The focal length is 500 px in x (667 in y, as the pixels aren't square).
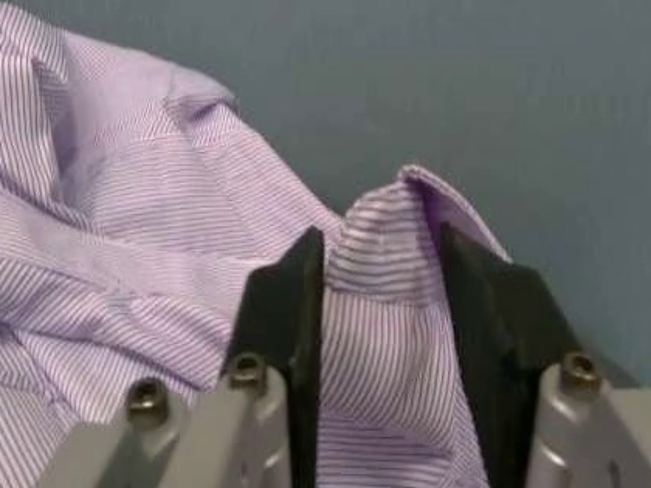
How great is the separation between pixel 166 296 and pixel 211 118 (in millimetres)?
122

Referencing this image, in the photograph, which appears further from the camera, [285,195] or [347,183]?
[347,183]

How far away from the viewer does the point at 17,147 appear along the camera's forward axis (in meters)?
0.25

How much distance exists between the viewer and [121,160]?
30.5 cm

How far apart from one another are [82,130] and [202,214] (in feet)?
0.28

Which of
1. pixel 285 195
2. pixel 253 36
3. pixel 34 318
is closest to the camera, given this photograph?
pixel 34 318

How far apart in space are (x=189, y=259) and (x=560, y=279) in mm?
450

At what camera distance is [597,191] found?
0.52 meters

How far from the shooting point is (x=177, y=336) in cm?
23.6

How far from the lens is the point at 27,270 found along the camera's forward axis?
22.8 centimetres

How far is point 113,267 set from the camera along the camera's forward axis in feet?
0.85

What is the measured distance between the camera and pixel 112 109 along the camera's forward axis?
1.059ft

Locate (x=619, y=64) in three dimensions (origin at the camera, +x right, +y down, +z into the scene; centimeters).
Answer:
(26.8, -12.3, 45.5)

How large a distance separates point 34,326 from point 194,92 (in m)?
0.16

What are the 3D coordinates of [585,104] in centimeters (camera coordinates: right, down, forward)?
(24.7, -9.9, 47.5)

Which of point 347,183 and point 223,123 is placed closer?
point 223,123

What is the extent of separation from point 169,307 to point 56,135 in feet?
0.39

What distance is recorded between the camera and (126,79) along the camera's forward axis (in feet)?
1.11

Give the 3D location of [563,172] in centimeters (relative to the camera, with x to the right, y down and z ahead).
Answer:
(24.3, -5.4, 50.9)

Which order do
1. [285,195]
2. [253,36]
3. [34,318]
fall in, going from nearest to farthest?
[34,318] < [285,195] < [253,36]

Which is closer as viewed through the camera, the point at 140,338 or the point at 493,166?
the point at 140,338

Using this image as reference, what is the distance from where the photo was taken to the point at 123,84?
33.6 centimetres

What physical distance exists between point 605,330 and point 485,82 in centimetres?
29.9
